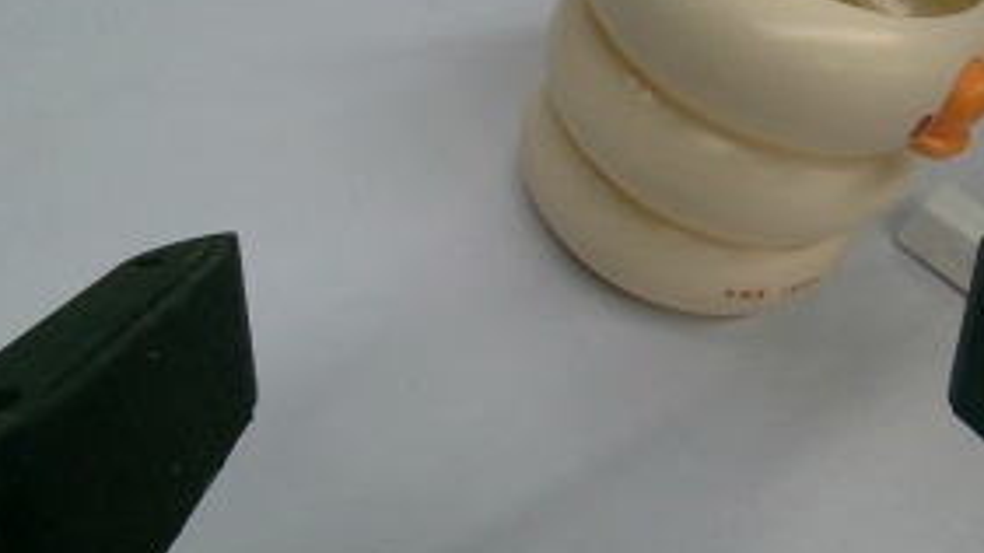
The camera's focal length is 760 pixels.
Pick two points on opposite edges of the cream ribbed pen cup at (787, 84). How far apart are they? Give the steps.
Real size ≈ 10.0 cm
Endpoints: (551, 18), (969, 135)
Apparent size = √((969 − 551)² + (135 − 18)²) = 434 px
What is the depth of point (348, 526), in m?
0.16
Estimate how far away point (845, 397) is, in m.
0.21
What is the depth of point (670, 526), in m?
0.18
